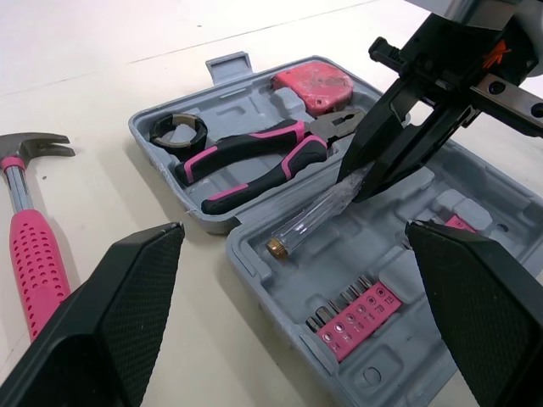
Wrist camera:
Work out how far the pink tape measure seen at column 312, row 86 is from the small black roll seen at column 179, row 130. -> About 11.6 cm.
Work out how far the spot at column 107, row 213 is from the spot at column 517, row 237. -> About 25.4 cm.
Work out how far the spot at column 54, row 175 is from the spot at column 507, row 235. -> About 29.7 cm.
Work out how far the spot at column 220, row 234 is from the spot at column 299, row 149. -> About 7.7 cm.
Who's farther from the camera here, the pink tape measure seen at column 312, row 86 or the spot at column 507, row 235? -> The pink tape measure seen at column 312, row 86.
Give me the range from the camera to the small black roll seen at column 179, row 130. -> About 24.6 cm.
I want to know how far the spot at column 54, row 175 is from the camera. -> About 22.3 cm.
